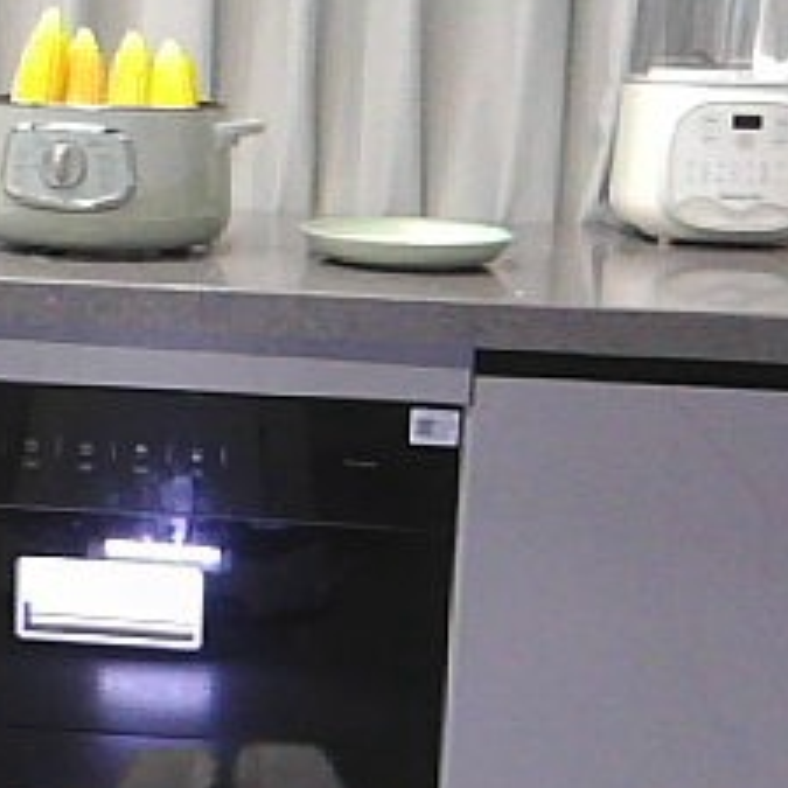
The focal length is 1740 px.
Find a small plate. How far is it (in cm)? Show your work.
Position in the image: (390, 243)
Edges: (313, 243), (509, 243)
Size in the image = 509 - 313 = 196 px
Actual size: about 17.6 cm
Depth = focal length * actual size / size in the image = 1740 * 17.6 / 196 = 156.2 cm
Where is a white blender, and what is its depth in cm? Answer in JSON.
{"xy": [716, 145], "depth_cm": 177.8}
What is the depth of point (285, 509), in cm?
148.1
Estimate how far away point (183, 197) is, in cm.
155.5
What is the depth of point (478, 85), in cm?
200.4
